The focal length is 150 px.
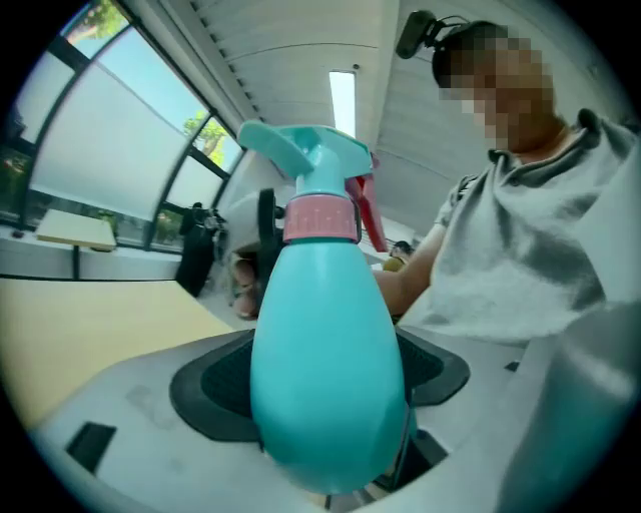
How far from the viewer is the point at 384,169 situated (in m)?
2.088

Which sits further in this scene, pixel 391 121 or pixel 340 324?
pixel 391 121

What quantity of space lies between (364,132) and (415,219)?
2.204m

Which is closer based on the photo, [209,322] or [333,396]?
[333,396]

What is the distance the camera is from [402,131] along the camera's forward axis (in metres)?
1.309

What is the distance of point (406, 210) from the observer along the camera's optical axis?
9.485ft

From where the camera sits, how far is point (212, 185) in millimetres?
2060

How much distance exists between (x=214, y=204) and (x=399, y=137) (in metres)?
2.955

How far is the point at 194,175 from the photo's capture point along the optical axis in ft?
5.545

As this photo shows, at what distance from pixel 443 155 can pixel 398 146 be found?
559 mm

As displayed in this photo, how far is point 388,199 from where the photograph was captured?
111.92 inches

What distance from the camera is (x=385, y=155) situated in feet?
5.939

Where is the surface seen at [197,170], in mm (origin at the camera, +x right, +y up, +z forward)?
(-1859, 1258, 1696)

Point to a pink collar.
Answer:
(321,219)

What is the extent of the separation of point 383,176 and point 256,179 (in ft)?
7.628

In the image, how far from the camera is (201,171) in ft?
5.795

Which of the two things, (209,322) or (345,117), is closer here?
(209,322)

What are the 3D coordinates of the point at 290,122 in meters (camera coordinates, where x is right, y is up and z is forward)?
(-0.472, 1.953, 1.784)
